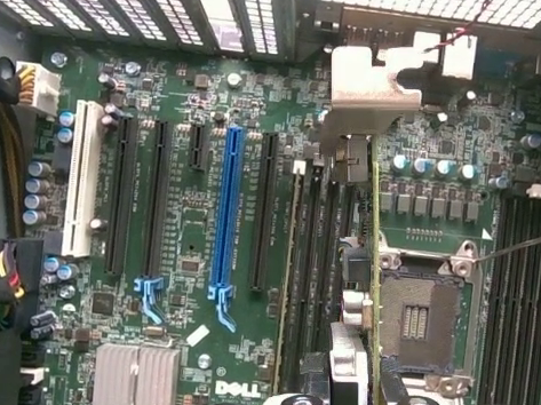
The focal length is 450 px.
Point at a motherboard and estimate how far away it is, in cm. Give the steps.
Location: (198, 227)
Edges: (45, 264), (496, 280)
Size in the image = √((496 − 45)² + (280 − 264)²) = 451 px
Physical size ≈ 26.1 cm
Distance = focal length × physical size ÷ size in the image = 450 × 26.1 ÷ 451 = 26.0 cm
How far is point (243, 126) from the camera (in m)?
0.262
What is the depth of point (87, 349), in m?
0.258
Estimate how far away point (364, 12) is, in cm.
23.2
